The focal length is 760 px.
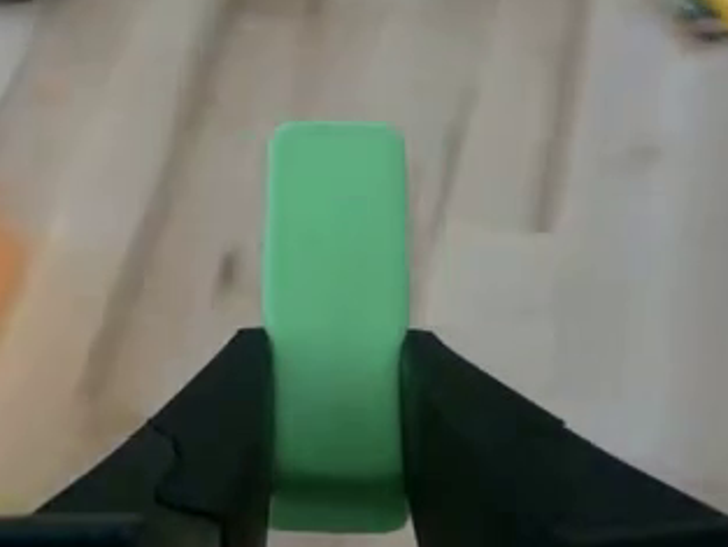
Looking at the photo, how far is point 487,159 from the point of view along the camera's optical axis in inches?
13.13

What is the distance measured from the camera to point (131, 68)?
36.7cm

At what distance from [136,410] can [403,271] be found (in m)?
0.23

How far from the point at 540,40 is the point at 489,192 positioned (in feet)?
0.26

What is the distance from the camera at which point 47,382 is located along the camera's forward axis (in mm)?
316

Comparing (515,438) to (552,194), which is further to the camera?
(552,194)

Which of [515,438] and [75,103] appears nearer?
[515,438]

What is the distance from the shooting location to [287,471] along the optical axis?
101 millimetres

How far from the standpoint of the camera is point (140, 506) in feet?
0.20

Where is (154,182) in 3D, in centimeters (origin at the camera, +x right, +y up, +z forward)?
(-9.9, 4.3, 34.4)

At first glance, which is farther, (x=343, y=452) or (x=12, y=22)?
(x=12, y=22)

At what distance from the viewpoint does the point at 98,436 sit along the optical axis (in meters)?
0.31

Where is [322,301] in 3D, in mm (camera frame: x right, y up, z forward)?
(-6, -4, 108)

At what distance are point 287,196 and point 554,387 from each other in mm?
210

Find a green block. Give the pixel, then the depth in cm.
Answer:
(336,308), 10.8 cm

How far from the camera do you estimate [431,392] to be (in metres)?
0.09

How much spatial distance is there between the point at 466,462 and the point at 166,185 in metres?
0.29

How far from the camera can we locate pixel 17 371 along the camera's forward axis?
0.32 metres
